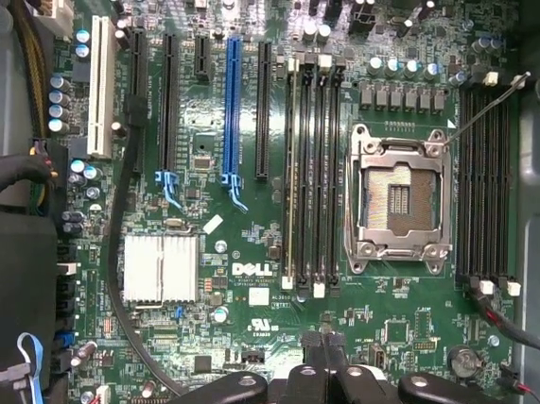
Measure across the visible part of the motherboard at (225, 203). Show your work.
Real span ~ 30.9 cm
Edges: (68, 203), (515, 203)
Span in pixels = 515 - 68 = 447 px
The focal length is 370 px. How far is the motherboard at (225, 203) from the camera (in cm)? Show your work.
Distance from the camera = focal length * real span / span in pixels = 370 * 30.9 / 447 = 25.6 cm
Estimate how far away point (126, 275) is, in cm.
23.1
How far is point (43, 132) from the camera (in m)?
0.23
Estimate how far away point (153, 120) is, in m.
0.24
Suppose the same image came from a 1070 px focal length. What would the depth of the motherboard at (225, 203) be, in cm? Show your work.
Distance from the camera = focal length * real span / span in pixels = 1070 * 30.9 / 447 = 74.0 cm
